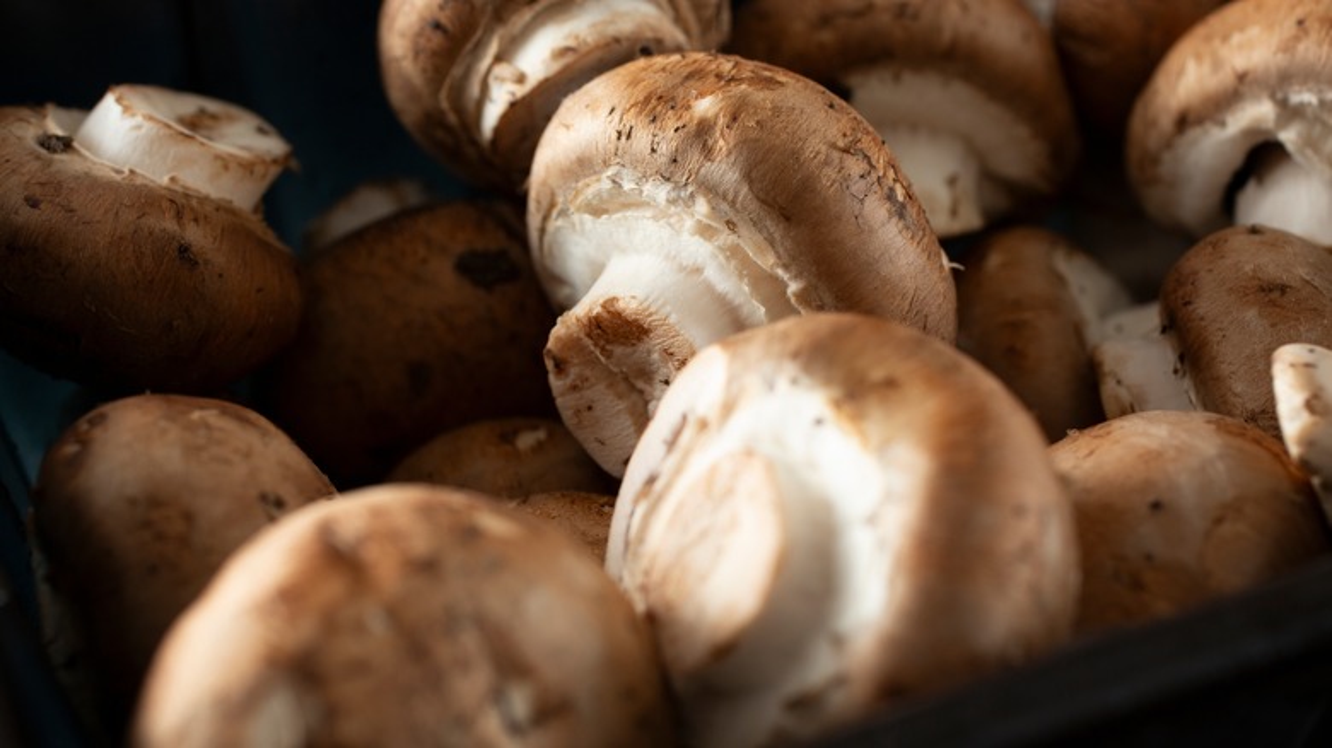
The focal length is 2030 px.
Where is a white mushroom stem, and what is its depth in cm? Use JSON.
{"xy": [630, 347], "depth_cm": 23.2}
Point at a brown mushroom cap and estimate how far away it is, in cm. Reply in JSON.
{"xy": [712, 227], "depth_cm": 22.0}
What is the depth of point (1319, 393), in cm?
19.9
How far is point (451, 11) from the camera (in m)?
0.247
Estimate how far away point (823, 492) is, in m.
0.182
